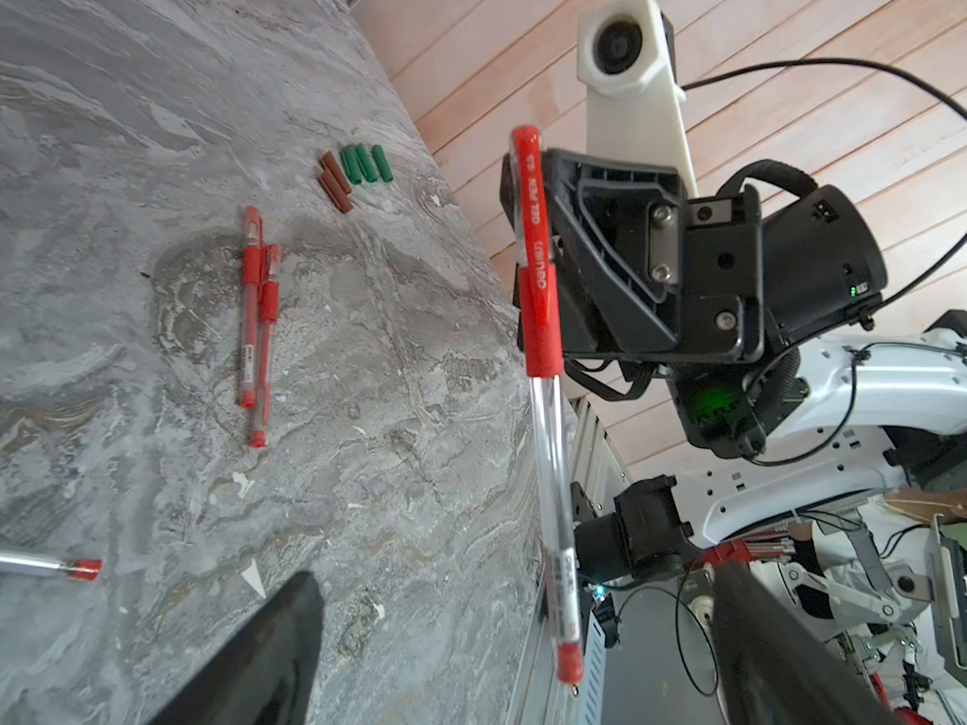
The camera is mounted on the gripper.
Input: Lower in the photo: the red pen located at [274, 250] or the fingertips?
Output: In the photo, the fingertips appear lower than the red pen located at [274, 250].
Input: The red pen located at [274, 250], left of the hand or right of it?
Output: Left, I think.
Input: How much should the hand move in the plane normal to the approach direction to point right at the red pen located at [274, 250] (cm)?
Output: It's 17.9 cm left and 4.3 cm down.
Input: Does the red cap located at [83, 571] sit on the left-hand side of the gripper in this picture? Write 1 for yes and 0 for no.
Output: 1
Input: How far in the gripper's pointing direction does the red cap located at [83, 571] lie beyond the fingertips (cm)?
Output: Approx. 7.9 cm.
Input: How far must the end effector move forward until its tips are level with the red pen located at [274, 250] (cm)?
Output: About 29.5 cm.
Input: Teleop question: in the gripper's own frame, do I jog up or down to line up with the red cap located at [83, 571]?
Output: Go down.
